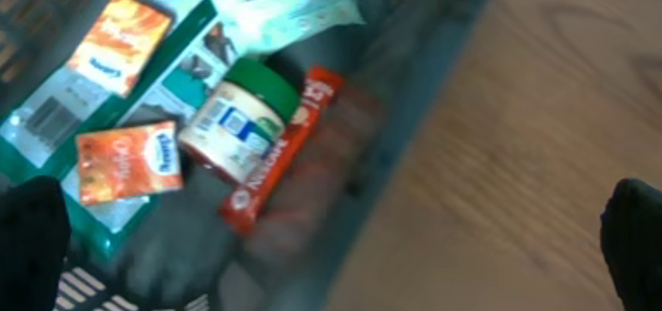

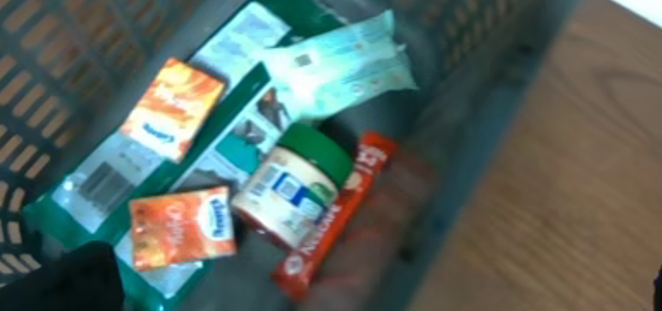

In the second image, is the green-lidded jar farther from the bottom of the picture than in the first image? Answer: no
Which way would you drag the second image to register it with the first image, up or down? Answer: up
